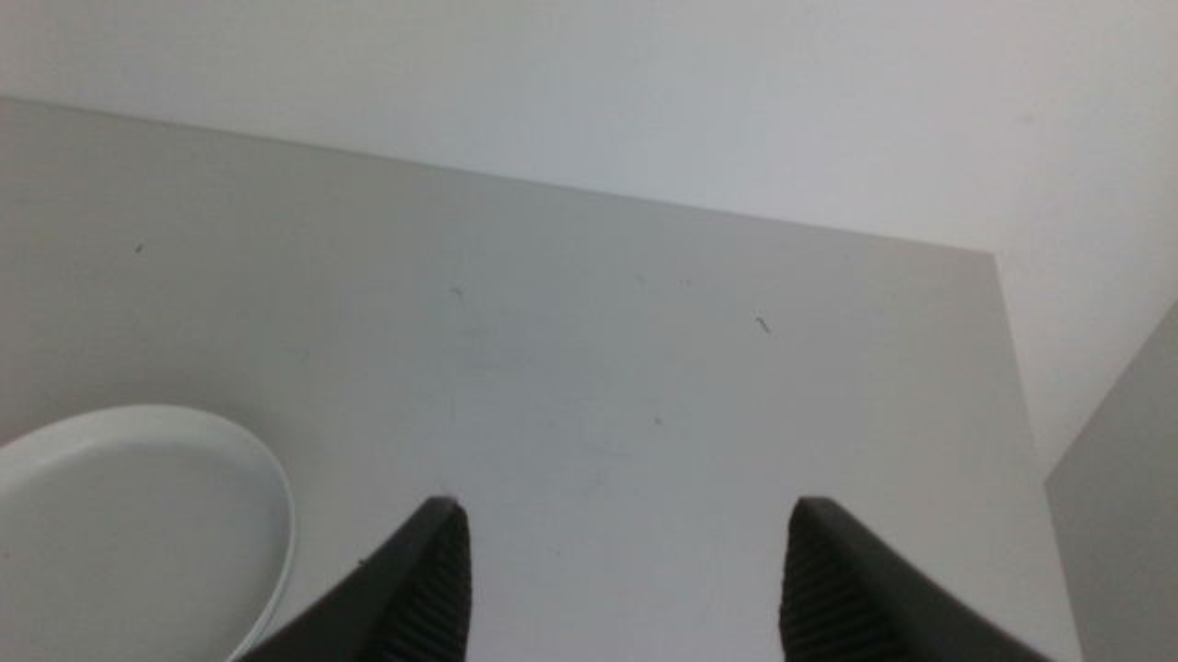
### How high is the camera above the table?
roughly 405 millimetres

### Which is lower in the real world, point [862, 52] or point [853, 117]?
point [853, 117]

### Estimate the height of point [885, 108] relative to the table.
roughly 112 millimetres

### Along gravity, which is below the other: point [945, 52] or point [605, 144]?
point [605, 144]

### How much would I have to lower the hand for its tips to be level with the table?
roughly 299 millimetres

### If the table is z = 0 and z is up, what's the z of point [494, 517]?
roughly 0 millimetres

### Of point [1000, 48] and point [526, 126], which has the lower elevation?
point [526, 126]

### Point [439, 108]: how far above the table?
roughly 55 millimetres

